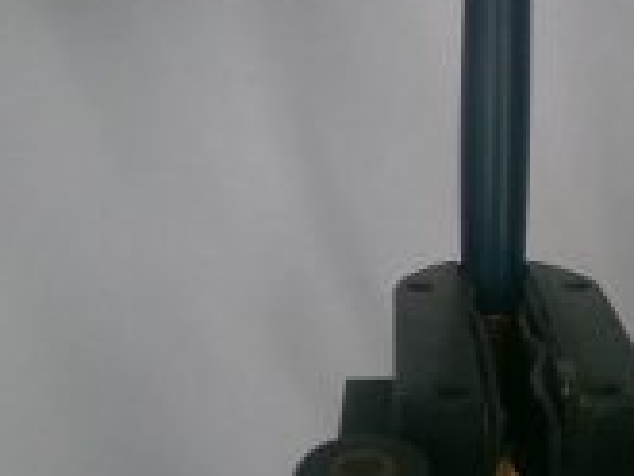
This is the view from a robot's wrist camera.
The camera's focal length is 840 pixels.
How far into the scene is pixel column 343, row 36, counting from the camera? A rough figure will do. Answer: The scene depth at pixel column 343, row 36 is 0.16 metres.
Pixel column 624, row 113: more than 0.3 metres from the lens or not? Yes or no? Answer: No
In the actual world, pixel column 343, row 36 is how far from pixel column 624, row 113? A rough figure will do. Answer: The direct distance between pixel column 343, row 36 and pixel column 624, row 113 works out to 0.05 metres.
